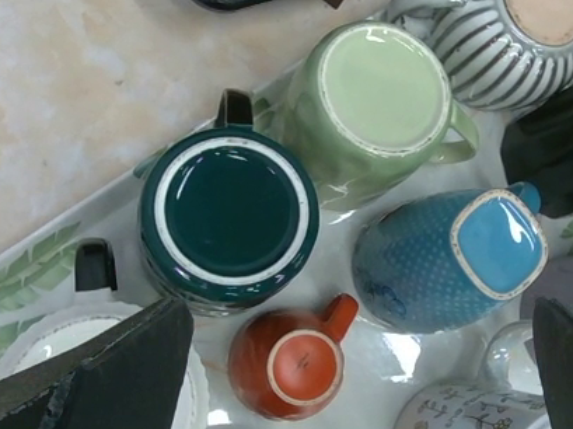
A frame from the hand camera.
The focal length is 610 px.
**Question:** If a printed copy of the photo were rotated by 180 degrees once, where would the blue mug seen at column 450, row 255 be, left or right?
**Answer:** Left.

**Question:** Suppose the arm on whichever side of the frame is closer handles the blue mug seen at column 450, row 255. Is that the right-side arm?
**Answer:** Yes.

